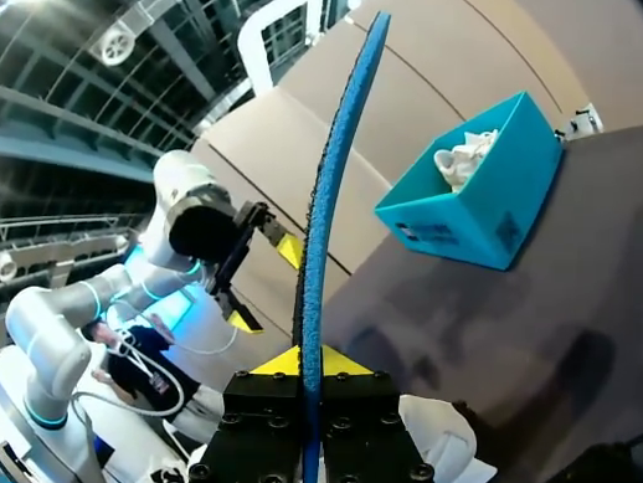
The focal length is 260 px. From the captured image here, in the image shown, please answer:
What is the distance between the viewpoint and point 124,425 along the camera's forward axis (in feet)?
5.233

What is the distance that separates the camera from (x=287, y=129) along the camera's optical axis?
5.549ft

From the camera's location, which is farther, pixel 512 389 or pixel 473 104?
pixel 473 104

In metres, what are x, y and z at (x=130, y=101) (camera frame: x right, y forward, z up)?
(-3.232, 3.114, 2.464)

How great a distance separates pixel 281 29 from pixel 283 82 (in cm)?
407.3

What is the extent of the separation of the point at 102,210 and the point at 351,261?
5.570 metres

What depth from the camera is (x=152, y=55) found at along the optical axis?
2.717 meters

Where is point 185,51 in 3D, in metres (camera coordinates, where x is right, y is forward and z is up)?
(-2.271, 3.132, 3.285)

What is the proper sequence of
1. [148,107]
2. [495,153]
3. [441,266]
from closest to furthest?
1. [495,153]
2. [441,266]
3. [148,107]

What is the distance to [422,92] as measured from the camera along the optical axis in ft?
5.192

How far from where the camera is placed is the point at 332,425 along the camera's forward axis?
6.2 centimetres

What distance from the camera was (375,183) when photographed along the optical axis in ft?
6.088

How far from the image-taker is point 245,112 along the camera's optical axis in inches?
63.24

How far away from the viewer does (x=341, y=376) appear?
3.20 inches

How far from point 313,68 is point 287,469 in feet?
6.870

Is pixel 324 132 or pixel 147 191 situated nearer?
pixel 324 132

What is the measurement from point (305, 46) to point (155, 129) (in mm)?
3827

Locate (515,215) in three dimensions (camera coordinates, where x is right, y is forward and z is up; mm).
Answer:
(281, 301, 40)

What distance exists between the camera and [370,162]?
1.873 metres

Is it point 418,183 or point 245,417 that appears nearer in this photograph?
point 245,417

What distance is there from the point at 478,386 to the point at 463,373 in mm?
33

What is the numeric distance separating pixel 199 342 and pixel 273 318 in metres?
0.653

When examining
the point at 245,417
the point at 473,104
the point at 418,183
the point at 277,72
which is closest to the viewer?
the point at 245,417
